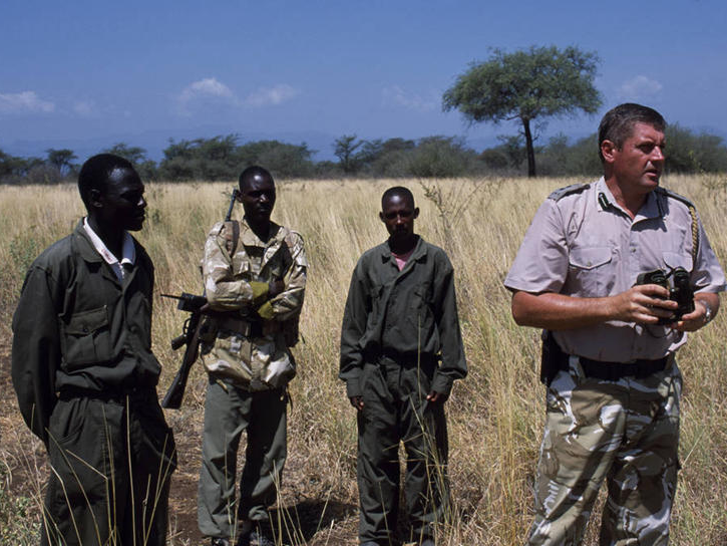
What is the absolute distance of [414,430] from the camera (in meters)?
3.13

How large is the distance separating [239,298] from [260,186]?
618 mm

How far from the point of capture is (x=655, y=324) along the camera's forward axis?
6.89 feet

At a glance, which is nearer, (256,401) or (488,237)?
(256,401)

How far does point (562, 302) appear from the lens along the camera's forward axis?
87.0 inches

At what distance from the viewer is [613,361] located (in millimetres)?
2245

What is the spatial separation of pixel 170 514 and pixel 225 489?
626 mm

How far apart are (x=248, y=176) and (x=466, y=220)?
16.6 ft

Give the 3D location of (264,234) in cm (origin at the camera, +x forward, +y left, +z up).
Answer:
(352, 54, 21)

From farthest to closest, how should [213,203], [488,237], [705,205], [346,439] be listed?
[213,203], [705,205], [488,237], [346,439]

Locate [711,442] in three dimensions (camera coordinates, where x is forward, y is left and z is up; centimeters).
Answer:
(336, -182, -88)

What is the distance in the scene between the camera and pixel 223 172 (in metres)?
36.4

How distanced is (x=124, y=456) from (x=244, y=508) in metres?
1.19

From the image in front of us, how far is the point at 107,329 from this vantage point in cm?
234

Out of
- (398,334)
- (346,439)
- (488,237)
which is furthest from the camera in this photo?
(488,237)

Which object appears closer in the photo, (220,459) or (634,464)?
(634,464)

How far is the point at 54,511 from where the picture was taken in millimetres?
2332

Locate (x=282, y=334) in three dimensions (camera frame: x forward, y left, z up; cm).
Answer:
(343, 43, -32)

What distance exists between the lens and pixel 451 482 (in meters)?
3.54

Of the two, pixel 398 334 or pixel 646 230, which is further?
pixel 398 334

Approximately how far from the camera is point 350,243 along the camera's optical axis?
24.1 ft

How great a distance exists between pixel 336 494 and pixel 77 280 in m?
2.24

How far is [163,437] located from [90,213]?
2.95ft
